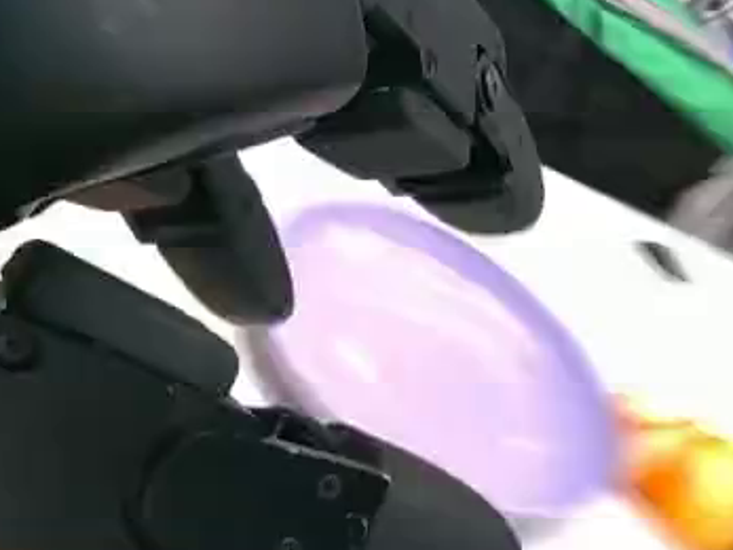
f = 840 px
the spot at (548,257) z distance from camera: 608 millimetres
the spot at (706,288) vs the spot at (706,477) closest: The spot at (706,477)
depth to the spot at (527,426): 402 millimetres
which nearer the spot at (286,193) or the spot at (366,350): The spot at (366,350)
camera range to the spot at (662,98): 905 millimetres
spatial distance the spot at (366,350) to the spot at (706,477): 177 millimetres
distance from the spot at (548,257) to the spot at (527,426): 231 millimetres
